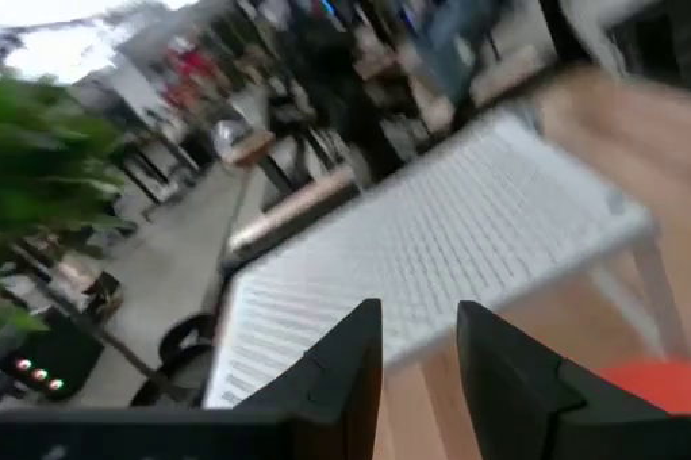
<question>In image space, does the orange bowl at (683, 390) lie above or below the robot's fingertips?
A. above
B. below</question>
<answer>B.</answer>
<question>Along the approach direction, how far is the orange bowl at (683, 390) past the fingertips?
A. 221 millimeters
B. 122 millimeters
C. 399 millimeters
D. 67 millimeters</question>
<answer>B.</answer>
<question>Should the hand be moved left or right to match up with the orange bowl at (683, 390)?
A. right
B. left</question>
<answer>A.</answer>
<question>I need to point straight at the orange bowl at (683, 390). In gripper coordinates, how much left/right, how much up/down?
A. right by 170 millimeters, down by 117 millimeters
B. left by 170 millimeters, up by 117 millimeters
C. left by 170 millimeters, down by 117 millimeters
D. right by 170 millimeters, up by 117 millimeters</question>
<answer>A.</answer>
